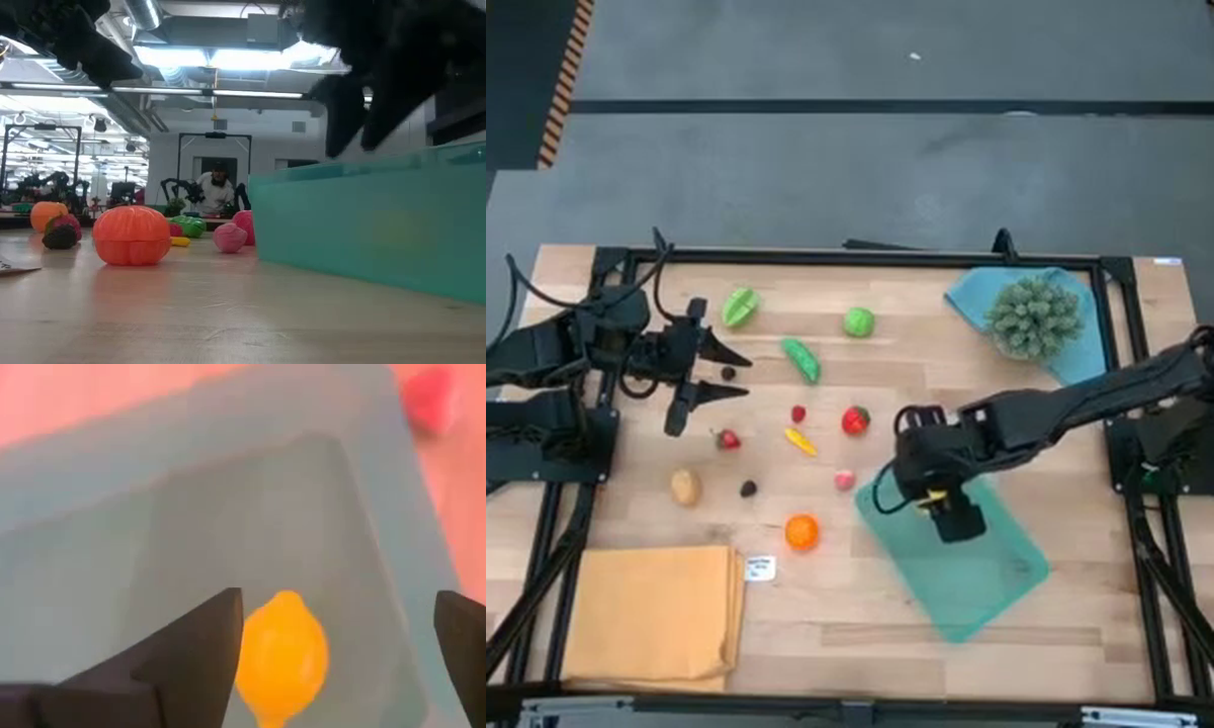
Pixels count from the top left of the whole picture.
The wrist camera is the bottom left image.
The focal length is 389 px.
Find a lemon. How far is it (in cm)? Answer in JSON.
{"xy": [282, 656], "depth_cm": 15.6}
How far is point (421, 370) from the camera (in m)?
0.201
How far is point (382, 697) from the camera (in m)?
0.196
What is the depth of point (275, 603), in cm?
17.0
